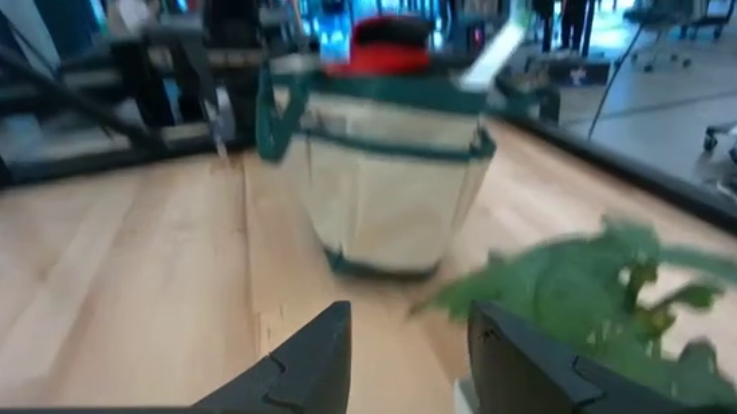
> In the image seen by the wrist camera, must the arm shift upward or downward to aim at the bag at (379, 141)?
It's up.
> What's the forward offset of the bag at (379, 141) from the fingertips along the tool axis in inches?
About 6.0 inches, forward only.
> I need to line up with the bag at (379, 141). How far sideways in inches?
0.2 inches left or so.
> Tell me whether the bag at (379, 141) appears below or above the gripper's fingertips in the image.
In the image, the bag at (379, 141) is above the gripper's fingertips.
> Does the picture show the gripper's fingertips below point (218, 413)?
No.
